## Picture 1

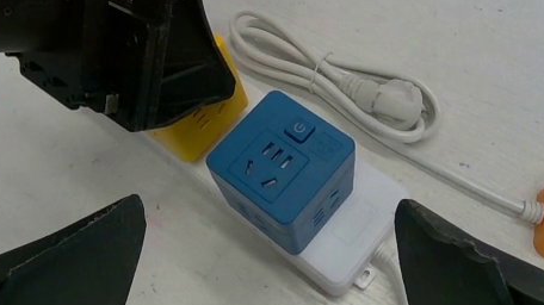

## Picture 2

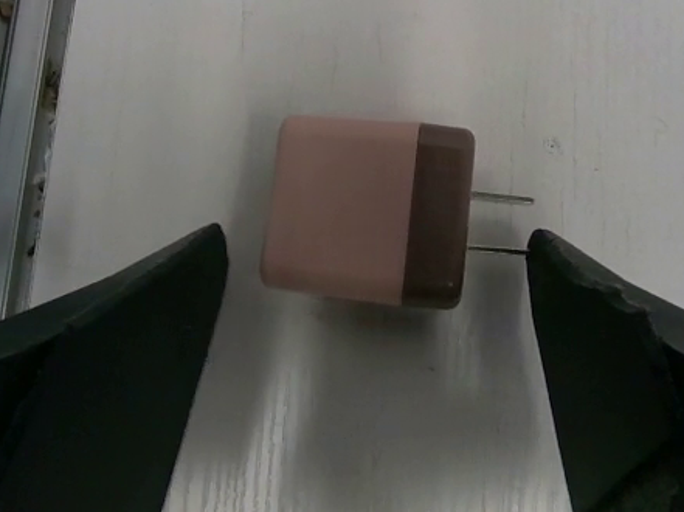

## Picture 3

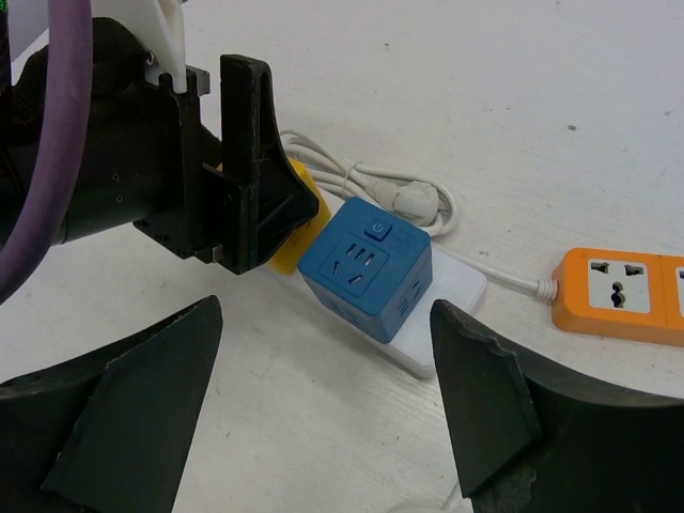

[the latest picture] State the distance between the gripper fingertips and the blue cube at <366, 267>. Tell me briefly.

0.091 meters in a straight line.

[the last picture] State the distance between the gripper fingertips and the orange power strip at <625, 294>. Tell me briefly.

Something like 0.210 meters.

